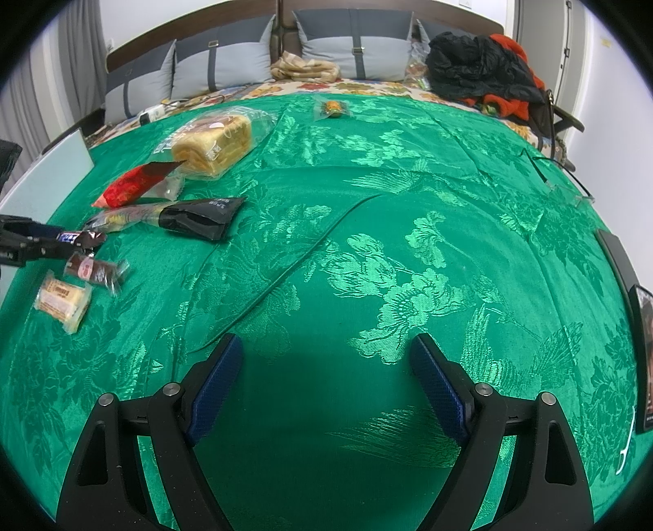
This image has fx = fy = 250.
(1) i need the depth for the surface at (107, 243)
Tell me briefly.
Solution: The surface at (107, 243) sits 17.3 cm from the camera.
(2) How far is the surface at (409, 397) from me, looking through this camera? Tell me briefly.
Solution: Looking through the camera, the surface at (409, 397) is about 10.2 cm away.
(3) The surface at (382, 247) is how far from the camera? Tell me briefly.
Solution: Looking through the camera, the surface at (382, 247) is about 15.9 cm away.
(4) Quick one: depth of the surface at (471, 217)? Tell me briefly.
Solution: The camera sees the surface at (471, 217) at a depth of 17.8 cm.
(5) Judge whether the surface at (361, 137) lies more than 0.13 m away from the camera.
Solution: yes
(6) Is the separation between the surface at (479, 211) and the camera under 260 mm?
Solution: yes
